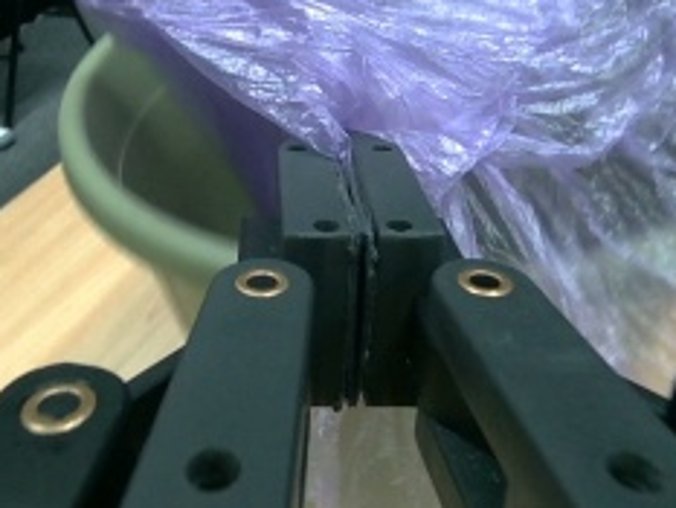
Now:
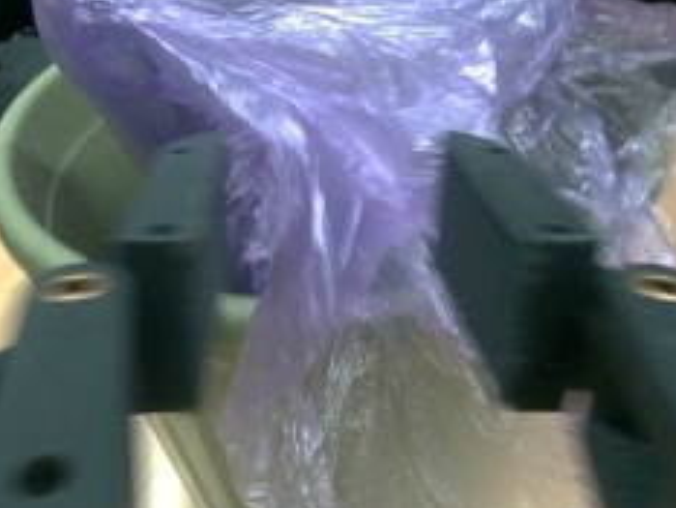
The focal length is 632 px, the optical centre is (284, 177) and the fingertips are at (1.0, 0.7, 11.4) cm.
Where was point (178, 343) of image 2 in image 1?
[342, 335]
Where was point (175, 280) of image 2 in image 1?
[344, 273]
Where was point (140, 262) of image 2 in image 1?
[304, 257]
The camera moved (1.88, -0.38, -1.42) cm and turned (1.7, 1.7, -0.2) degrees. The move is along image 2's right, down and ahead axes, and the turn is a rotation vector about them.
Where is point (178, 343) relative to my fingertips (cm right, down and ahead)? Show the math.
Match in image 1: (342, 335)
Lens distortion: small
With the camera's turn undone = (342, 335) rotated by (-1.7, -1.7, 0.2) degrees = (323, 355)
Shift in x = 323 − 178 = 145 px
Pixels from centre = 323 − 284 = 39 px
Depth = (focal length × move right − pixels from centre × move ahead) ÷ shift = (632 × 1.88 − 39 × (-1.42)) ÷ 145 = (1188.16 − (-55.38)) ÷ 145 = 1243.54 ÷ 145 = 8.6 cm
Right of the camera = (x − centre x) × depth ÷ focal length = (178 − 284) × 8.6 ÷ 632 = -1.4 cm
Down from the camera = (y − centre y) × depth ÷ focal length = (343 − 177) × 8.6 ÷ 632 = 2.3 cm
From the fingertips = (right, down, depth) − fingertips = (-1.4, 2.3, 8.6) − (1.0, 0.7, 11.4) = (-2.4, 1.6, -2.8) cm
If I closed now, would that point be between the fingertips? maybe
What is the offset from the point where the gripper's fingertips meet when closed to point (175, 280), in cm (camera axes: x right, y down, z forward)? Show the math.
Match in image 1: (344, 273)
Lens distortion: small
With the camera's turn undone = (344, 273) rotated by (-1.7, -1.7, 0.2) degrees = (325, 292)
Shift in x = 325 − 175 = 150 px
Pixels from centre = 325 − 284 = 41 px
Depth = (focal length × move right − pixels from centre × move ahead) ÷ shift = (632 × 1.88 − 41 × (-1.42)) ÷ 150 = (1188.16 − (-58.22)) ÷ 150 = 1246.38 ÷ 150 = 8.3 cm
Right of the camera = (x − centre x) × depth ÷ focal length = (175 − 284) × 8.3 ÷ 632 = -1.4 cm
Down from the camera = (y − centre y) × depth ÷ focal length = (280 − 177) × 8.3 ÷ 632 = 1.4 cm
From the fingertips = (right, down, depth) − fingertips = (-1.4, 1.4, 8.3) − (1.0, 0.7, 11.4) = (-2.4, 0.7, -3.1) cm
If I closed now, would that point be between the fingertips? maybe
